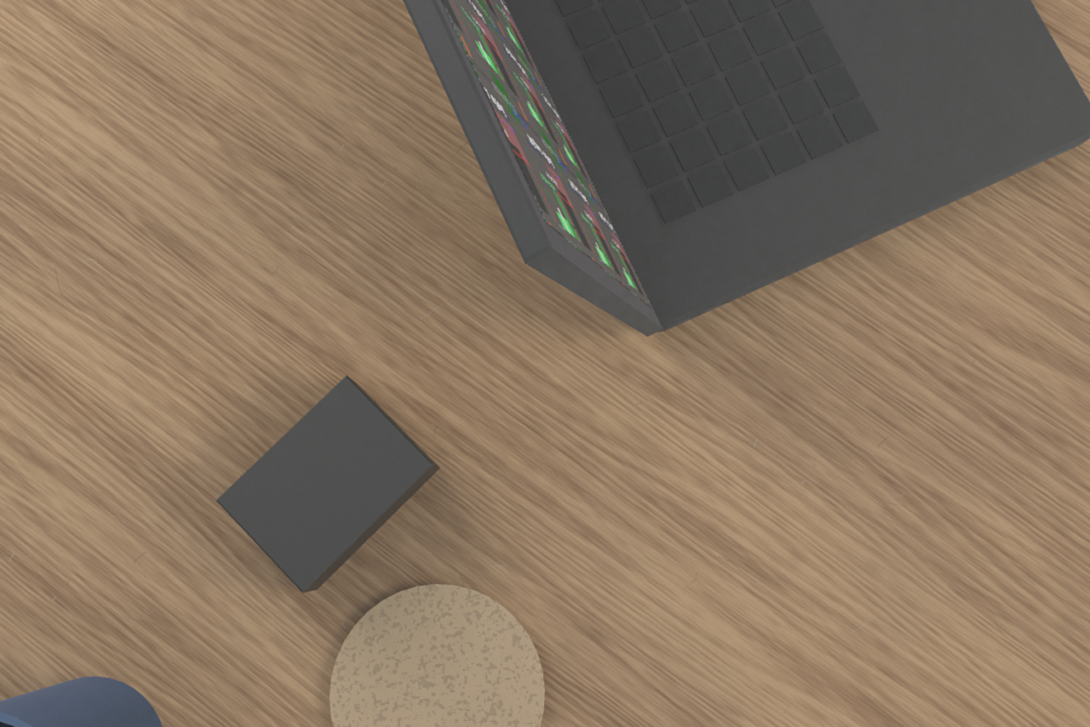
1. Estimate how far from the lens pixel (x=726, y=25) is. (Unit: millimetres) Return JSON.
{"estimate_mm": 482}
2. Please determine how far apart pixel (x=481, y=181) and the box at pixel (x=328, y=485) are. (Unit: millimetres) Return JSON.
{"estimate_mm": 162}
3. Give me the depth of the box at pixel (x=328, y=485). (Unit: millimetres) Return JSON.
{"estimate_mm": 430}
